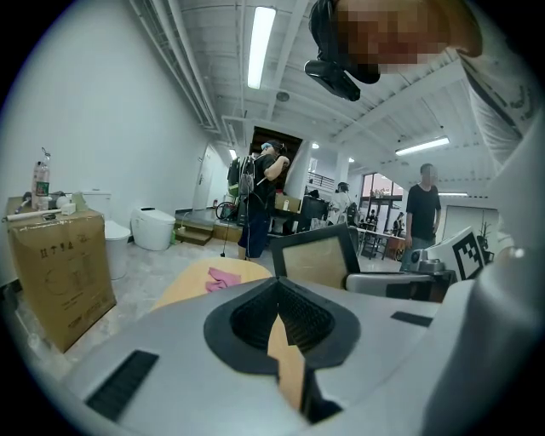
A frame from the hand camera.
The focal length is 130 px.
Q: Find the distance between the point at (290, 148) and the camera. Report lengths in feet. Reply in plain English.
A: It's about 10.6 feet away.
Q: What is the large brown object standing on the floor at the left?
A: A cardboard box
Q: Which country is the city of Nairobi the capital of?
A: Nairobi is the capital of Kenya.
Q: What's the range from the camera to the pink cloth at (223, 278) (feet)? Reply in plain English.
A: Depth: 1.8 feet.
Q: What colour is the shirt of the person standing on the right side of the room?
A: Black or very dark
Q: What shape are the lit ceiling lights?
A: Long, thin rectangles
